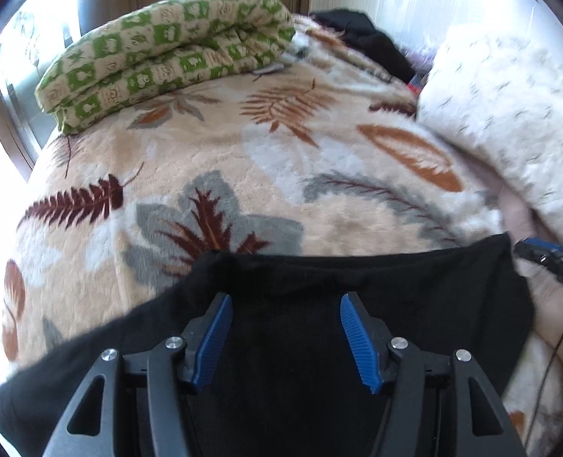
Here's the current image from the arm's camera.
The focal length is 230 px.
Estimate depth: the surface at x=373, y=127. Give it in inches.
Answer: 11.0
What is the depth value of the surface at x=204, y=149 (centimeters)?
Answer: 22.6
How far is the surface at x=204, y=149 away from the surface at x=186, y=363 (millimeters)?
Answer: 211
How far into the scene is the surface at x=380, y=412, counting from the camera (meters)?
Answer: 0.103
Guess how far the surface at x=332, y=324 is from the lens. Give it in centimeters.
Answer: 13.7
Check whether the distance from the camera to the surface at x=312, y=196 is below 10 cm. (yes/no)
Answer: No.
